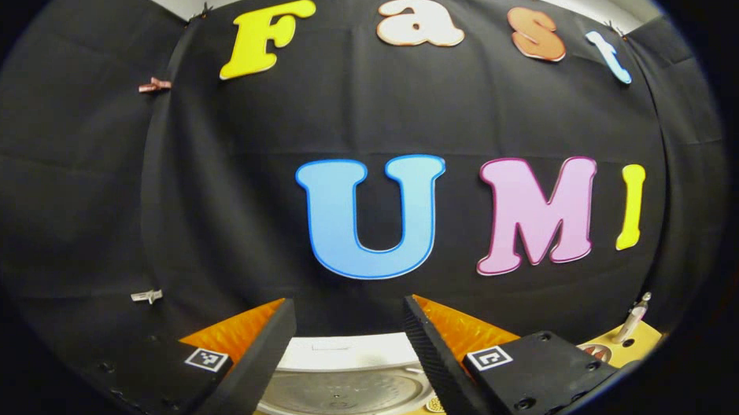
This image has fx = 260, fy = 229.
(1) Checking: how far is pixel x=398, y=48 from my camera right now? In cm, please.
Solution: 51.1 cm.
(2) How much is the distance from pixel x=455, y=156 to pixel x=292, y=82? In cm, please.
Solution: 44.2 cm.
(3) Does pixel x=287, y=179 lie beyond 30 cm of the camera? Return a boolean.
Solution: True
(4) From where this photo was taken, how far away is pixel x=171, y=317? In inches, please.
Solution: 20.8 in.
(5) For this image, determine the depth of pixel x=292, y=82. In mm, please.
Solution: 531 mm.
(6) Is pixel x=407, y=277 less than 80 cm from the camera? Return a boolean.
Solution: True
